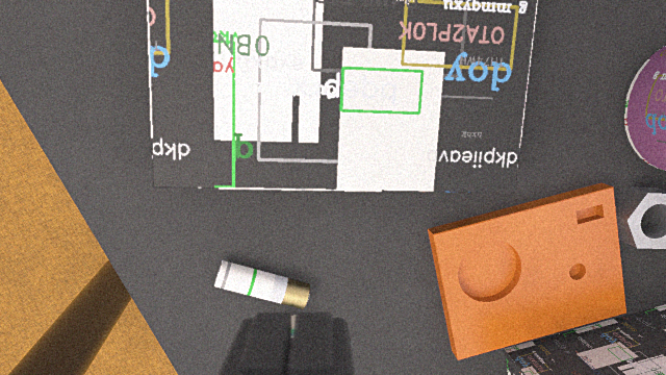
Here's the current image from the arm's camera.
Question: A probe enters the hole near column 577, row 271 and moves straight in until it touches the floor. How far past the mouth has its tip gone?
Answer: 0.6 centimetres

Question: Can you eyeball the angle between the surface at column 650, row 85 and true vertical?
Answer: 0°

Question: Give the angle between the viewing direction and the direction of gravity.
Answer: 14°

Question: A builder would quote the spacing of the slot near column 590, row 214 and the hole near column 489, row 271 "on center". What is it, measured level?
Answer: 6.5 centimetres

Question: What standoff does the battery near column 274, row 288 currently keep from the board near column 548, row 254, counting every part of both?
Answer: 7.2 centimetres

